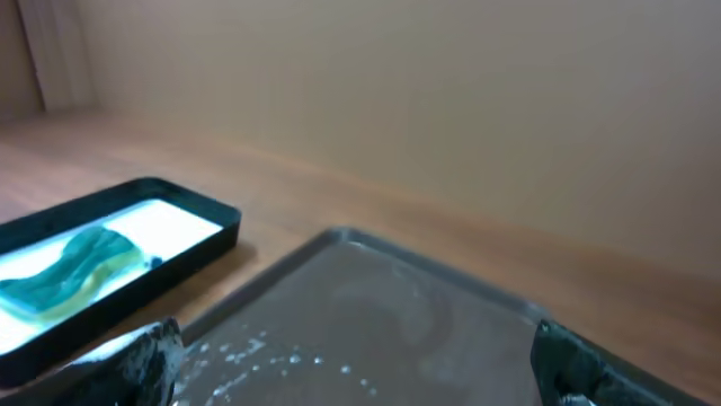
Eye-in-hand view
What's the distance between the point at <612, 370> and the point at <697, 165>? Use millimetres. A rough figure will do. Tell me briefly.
My estimate is 572 mm.
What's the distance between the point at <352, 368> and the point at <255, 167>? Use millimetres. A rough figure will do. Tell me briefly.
My estimate is 460 mm.
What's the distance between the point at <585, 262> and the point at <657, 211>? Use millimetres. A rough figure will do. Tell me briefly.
My estimate is 124 mm.
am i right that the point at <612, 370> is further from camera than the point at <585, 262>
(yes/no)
no
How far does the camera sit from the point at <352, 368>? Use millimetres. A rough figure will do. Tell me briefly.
Its depth is about 319 mm.
